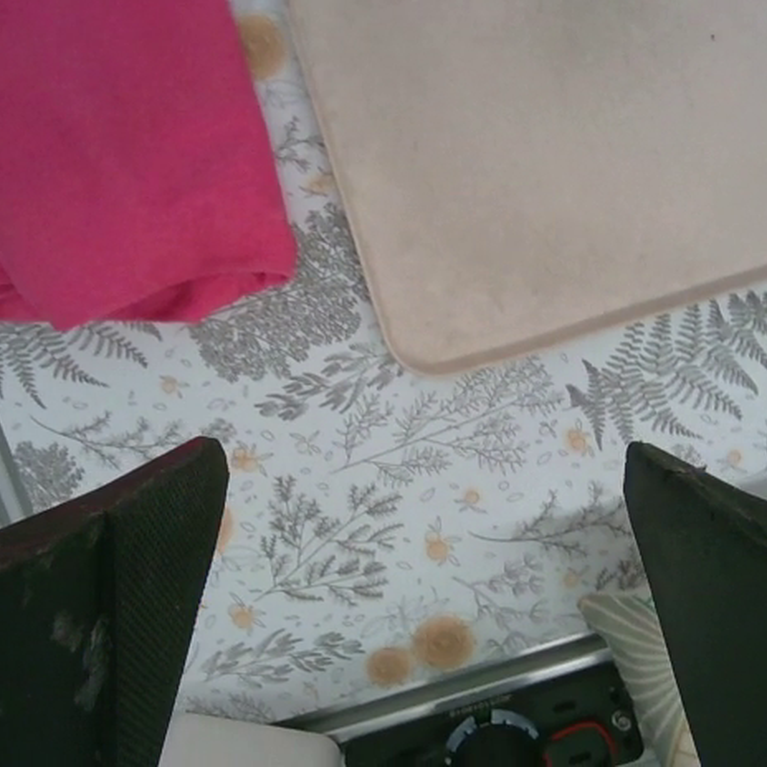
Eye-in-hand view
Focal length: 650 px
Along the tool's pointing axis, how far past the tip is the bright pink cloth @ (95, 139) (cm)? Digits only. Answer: 23.7
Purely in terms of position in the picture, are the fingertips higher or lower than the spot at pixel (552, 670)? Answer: higher
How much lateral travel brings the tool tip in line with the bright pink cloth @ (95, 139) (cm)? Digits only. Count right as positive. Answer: -17.9
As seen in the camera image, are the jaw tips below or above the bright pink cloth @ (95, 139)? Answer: below
